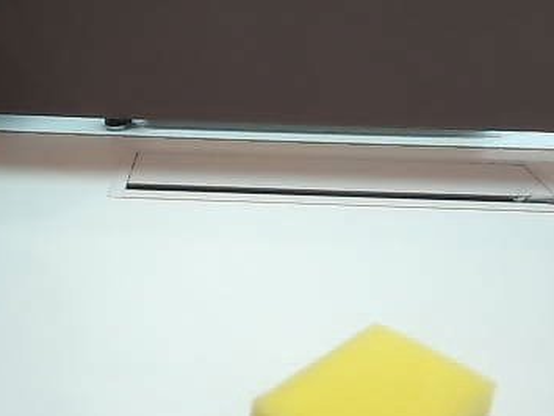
Query: depth of the surface at [199, 94]
Give it in cm.
Result: ~71.1 centimeters
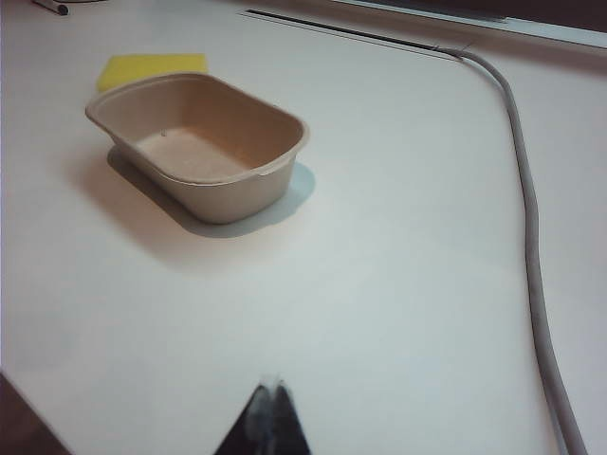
Query: depth of the surface at [444, 329]
Give it in cm.
Result: ~23.6 centimeters
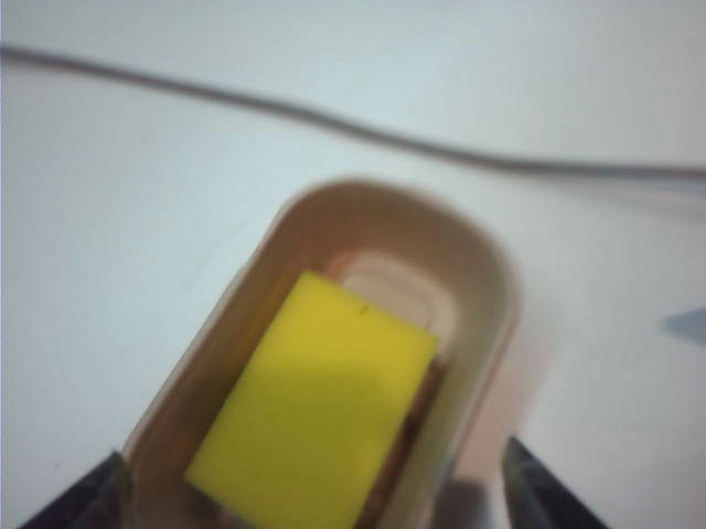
Query: depth of the surface at [345, 170]
Give it in cm.
Result: ~28.9 centimeters
